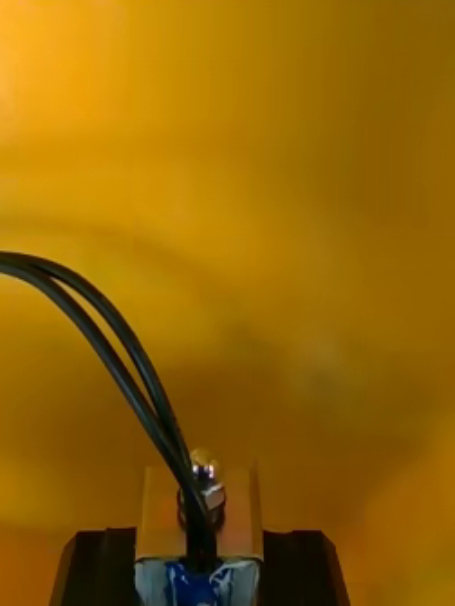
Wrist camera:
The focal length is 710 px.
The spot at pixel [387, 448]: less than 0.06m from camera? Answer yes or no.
no
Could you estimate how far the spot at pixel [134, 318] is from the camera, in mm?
Maybe 103mm.
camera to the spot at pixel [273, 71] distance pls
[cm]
About 7.8cm from the camera.
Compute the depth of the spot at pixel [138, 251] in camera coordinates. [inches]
Approximately 3.7in.
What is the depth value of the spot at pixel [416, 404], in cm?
Looks like 12.0cm.
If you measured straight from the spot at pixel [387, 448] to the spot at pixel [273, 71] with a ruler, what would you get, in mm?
That's roughly 75mm.
